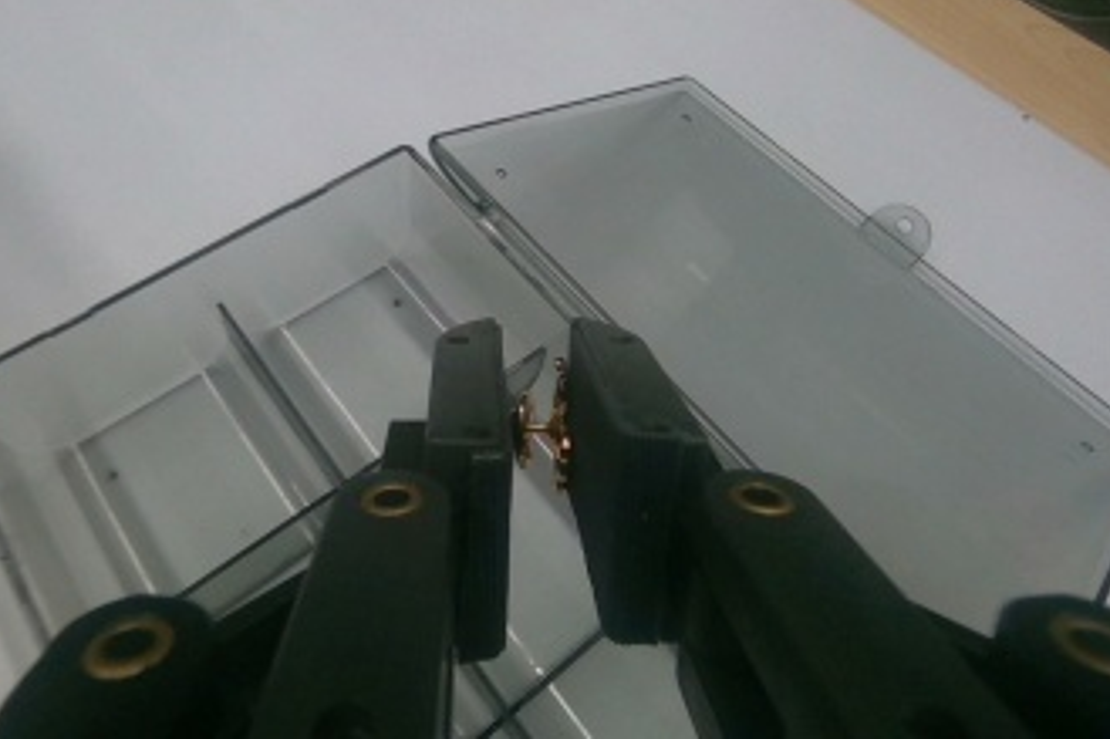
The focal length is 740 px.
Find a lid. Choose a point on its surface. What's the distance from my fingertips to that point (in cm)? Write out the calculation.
Where the fingertips would meet: pixel (513, 376), depth ≈ 11.2 cm
Lid: pixel (821, 318), depth ≈ 22.2 cm
Ahead = object depth − fingertip depth = 22.2 − 11.2 = 11.0 cm
Right of the fingertips ≈ 10.3 cm
Down from the fingertips ≈ -1.1 cm
Total distance = √(ahead² + right² + down²) = √(11.0² + 10.3² + (-1.1)²) = 15.1 cm
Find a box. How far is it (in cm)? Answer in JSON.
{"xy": [160, 420], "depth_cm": 19.6}
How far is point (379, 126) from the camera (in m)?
0.26
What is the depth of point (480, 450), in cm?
7.8
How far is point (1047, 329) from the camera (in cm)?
22.5
